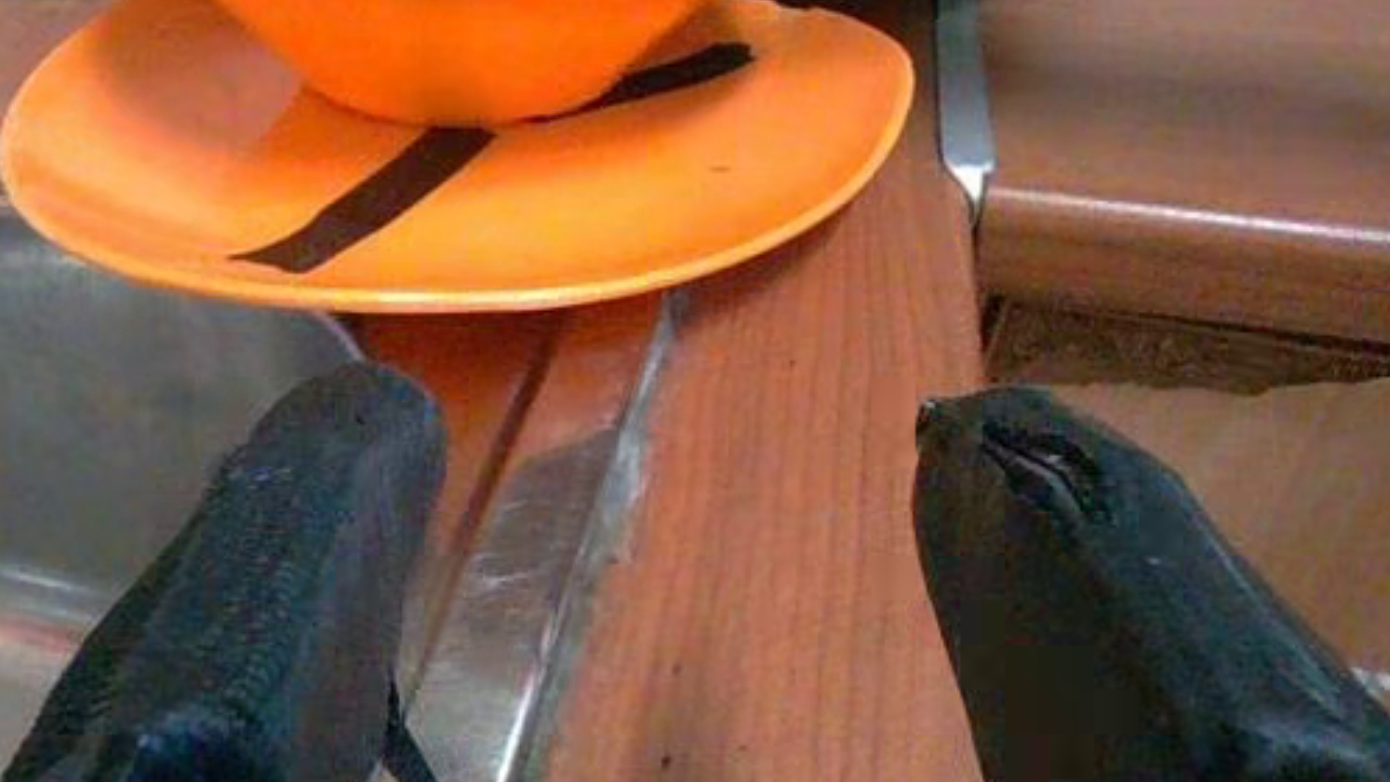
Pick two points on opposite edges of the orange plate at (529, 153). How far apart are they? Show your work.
Real span ≈ 19.5 cm
Endpoints: (4, 138), (880, 164)
Apparent span = √((880 − 4)² + (164 − 138)²) = 876 px
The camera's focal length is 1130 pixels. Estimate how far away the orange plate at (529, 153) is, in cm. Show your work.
Depth = focal length × real span / apparent span = 1130 × 19.5 / 876 = 25.2 cm
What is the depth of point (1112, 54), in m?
0.366
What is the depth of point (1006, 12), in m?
0.391
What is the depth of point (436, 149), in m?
0.278
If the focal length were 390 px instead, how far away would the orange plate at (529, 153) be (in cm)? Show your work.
Depth = focal length × real span / apparent span = 390 × 19.5 / 876 = 8.7 cm
